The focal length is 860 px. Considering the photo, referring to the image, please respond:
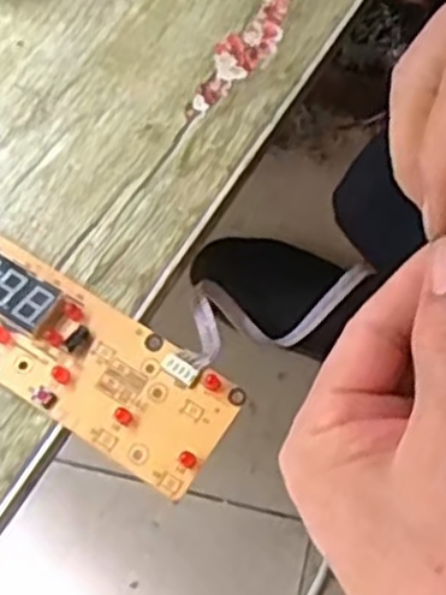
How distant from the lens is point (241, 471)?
30.49 inches

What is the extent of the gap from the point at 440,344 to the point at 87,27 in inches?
8.96

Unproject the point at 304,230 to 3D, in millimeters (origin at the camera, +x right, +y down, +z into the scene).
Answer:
(82, -67, 850)

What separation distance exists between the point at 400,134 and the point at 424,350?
0.228 feet

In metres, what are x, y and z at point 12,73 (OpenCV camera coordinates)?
(-0.090, -0.096, 0.366)

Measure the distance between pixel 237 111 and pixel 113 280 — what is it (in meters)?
0.09

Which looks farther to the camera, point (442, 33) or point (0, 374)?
point (0, 374)

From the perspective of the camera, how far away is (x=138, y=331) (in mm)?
324

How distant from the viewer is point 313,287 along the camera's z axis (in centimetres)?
80.3

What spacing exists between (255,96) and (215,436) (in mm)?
146

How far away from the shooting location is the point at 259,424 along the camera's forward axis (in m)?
0.78

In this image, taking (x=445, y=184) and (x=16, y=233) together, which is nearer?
(x=445, y=184)

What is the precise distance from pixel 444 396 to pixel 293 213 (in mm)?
642

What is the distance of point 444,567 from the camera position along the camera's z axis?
21.5 centimetres

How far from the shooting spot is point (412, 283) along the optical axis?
0.847 feet

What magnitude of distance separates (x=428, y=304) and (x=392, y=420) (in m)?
0.04

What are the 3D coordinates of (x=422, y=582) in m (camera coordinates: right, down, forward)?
(0.051, 0.073, 0.219)

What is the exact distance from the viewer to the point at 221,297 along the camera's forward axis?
769 millimetres

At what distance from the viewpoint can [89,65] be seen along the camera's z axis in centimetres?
36.9

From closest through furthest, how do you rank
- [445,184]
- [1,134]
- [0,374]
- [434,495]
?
[434,495], [445,184], [0,374], [1,134]

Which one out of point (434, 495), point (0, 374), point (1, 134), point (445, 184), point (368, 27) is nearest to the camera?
point (434, 495)

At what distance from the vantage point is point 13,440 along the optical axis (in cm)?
31.5

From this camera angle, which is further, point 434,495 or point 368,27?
point 368,27
